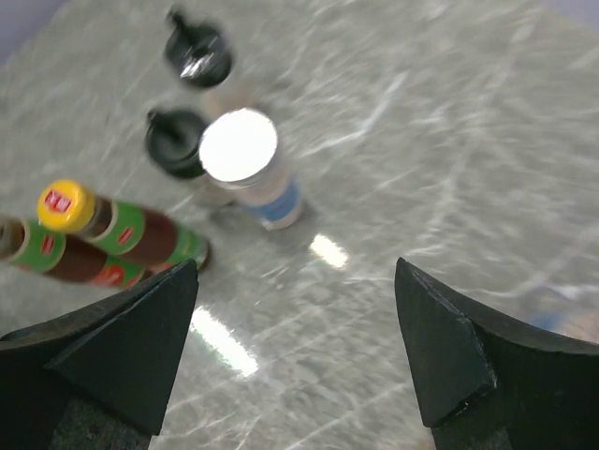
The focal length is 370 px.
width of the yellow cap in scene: 0.034 m
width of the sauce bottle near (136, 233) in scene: 0.040 m
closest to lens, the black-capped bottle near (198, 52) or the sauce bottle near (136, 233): The sauce bottle
